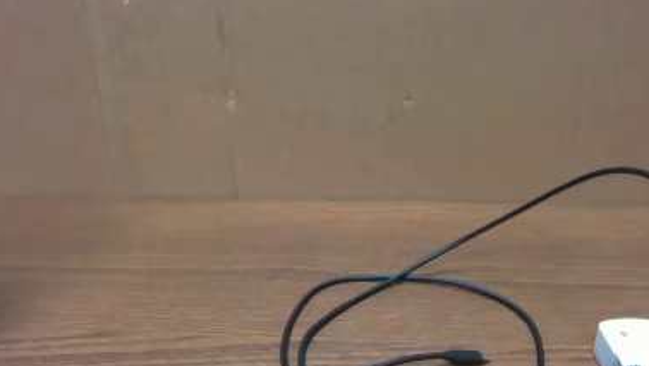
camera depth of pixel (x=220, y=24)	0.592 meters
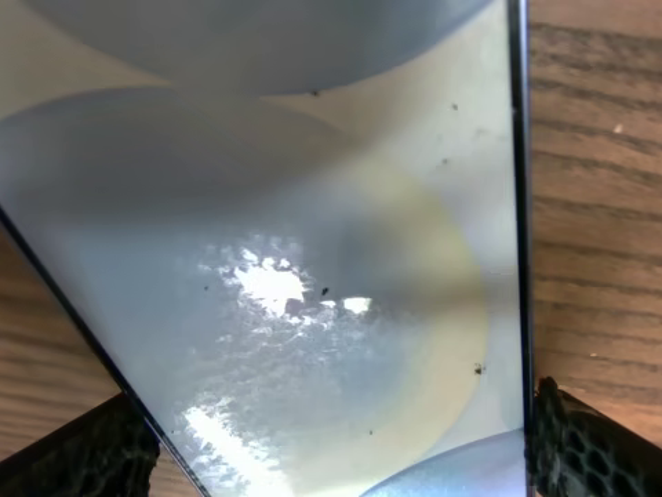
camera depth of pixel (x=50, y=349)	0.090 meters
